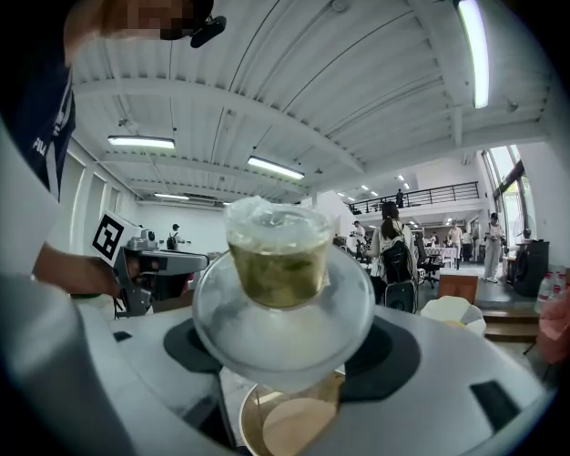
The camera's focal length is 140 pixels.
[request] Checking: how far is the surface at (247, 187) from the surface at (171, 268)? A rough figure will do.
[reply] ~4.6 meters.
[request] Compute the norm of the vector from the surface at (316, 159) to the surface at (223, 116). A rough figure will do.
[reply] ~1.9 meters.
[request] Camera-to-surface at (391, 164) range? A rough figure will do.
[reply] ~2.2 meters.
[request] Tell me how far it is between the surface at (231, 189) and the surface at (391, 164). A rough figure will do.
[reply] ~4.7 meters.
